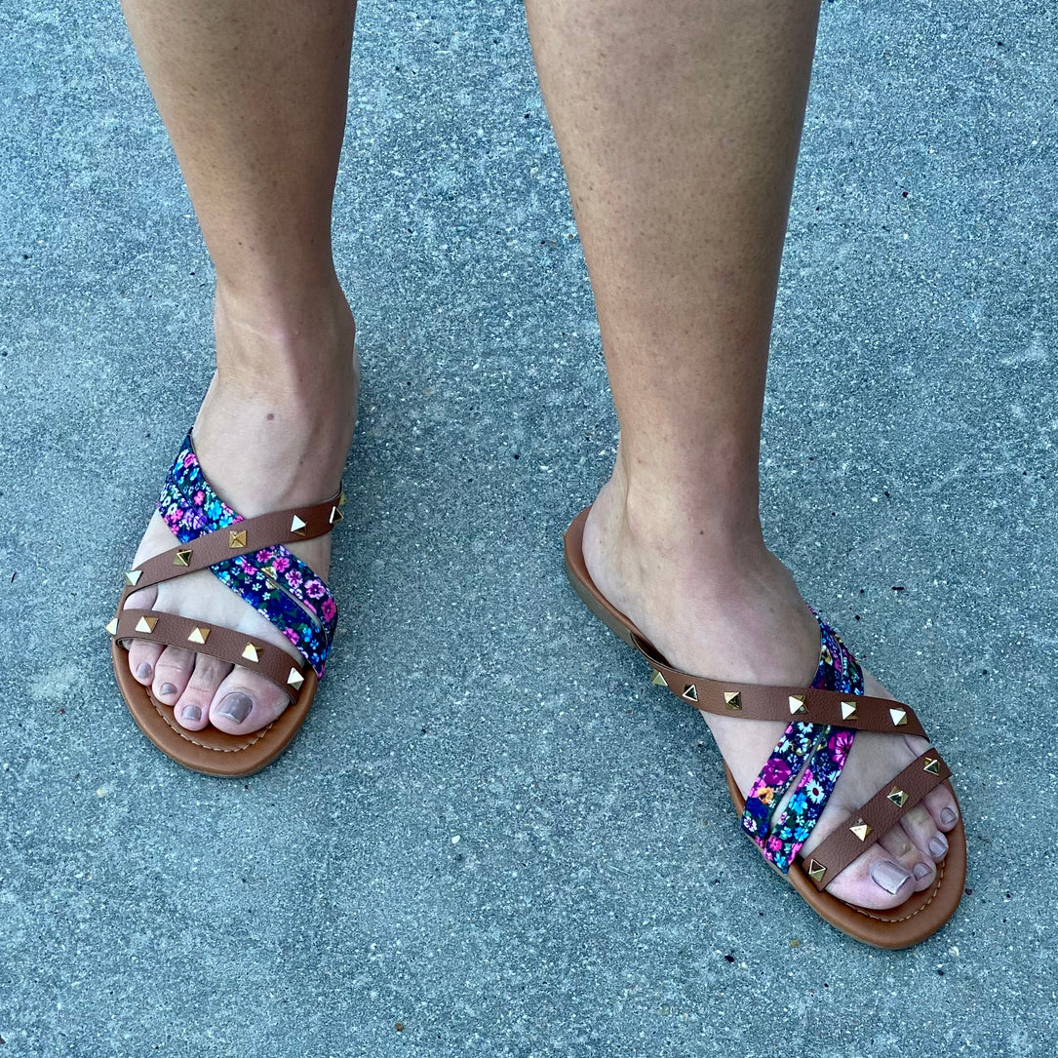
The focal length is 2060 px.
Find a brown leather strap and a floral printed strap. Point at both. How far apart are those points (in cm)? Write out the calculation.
Brown leather strap: pixel (780, 700), depth ~ 85.6 cm
Floral printed strap: pixel (803, 763), depth ~ 85.6 cm
Difference in the image plane ~ 2.7 cm
Depth difference = 85.6 - 85.6 = 0.0 cm
Distance = sqrt(difference in the image plane**2 + depth difference**2) = sqrt(2.7**2 + 0.0**2) = 2.7 cm
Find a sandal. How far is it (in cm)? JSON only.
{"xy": [811, 770], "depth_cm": 85.6}
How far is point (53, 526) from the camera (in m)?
0.962
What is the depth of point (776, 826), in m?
0.857
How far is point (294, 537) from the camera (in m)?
0.909
